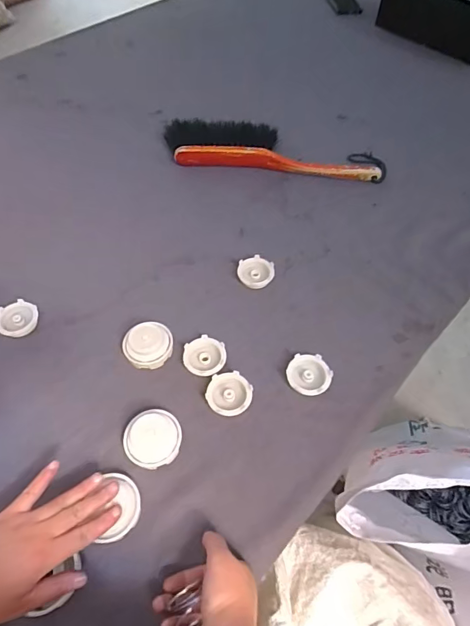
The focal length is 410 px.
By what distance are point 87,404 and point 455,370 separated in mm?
1121

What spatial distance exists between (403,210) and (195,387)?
0.477 meters

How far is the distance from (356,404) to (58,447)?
0.342 metres

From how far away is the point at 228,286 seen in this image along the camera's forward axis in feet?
1.945

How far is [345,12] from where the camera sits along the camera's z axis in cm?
132.8

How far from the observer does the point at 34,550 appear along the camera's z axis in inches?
13.54

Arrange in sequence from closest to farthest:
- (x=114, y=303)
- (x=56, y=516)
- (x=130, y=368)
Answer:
(x=56, y=516), (x=130, y=368), (x=114, y=303)

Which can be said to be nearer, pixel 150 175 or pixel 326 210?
pixel 326 210

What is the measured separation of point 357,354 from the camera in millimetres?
528

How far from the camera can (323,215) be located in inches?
26.48

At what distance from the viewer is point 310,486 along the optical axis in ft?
1.432

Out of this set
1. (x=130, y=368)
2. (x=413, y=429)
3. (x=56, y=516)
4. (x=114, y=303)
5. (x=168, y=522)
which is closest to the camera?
(x=56, y=516)

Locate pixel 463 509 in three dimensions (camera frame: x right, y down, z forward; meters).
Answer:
(0.443, 0.381, 0.799)

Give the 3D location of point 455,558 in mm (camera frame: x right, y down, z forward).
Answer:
(283, 314, 528)

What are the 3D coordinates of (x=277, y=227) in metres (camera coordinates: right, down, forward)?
(0.068, -0.138, 0.656)

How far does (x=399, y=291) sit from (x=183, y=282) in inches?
12.39

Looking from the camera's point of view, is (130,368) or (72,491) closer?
(72,491)

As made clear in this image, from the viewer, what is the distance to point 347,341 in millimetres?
540

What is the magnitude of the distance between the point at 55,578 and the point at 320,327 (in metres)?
0.397

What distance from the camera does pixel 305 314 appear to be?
0.571 metres

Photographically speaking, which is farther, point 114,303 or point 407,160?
point 407,160

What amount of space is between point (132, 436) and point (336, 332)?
29.2 centimetres

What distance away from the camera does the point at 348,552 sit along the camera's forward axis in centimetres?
45.5
